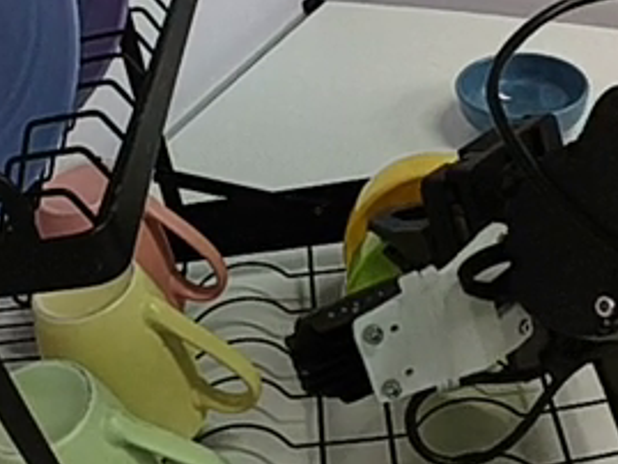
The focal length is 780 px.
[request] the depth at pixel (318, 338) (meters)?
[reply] It's roughly 0.286 meters from the lens.
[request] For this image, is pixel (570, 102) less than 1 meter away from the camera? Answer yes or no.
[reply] Yes.
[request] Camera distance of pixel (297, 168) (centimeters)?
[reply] Roughly 67.6 centimeters.
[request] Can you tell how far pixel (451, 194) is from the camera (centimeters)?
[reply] 30.3 centimeters.
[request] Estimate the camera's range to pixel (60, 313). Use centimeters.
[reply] About 36.7 centimeters.
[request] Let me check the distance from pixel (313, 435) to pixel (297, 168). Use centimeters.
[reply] approx 29.4 centimeters
